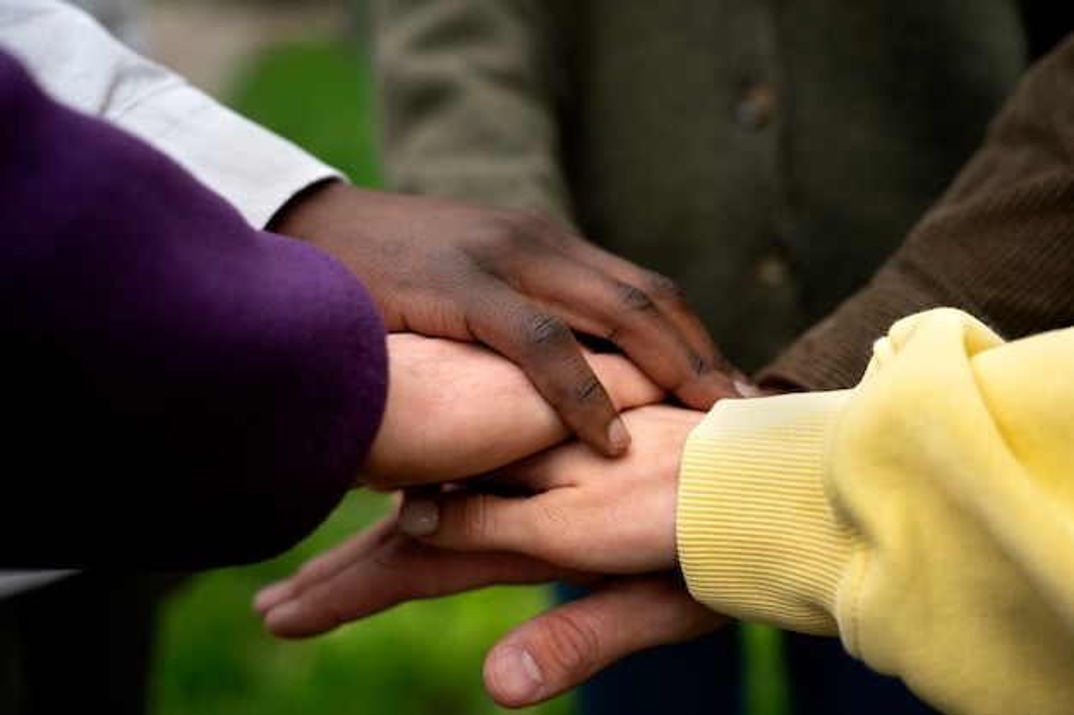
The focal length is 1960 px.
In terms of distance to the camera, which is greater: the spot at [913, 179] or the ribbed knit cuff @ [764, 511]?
The spot at [913, 179]

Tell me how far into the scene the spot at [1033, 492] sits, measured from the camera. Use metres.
0.658 m

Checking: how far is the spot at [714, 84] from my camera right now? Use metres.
1.007 m

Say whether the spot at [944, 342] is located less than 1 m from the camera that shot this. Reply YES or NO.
YES

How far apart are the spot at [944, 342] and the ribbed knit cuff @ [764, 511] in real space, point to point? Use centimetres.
9.8 cm

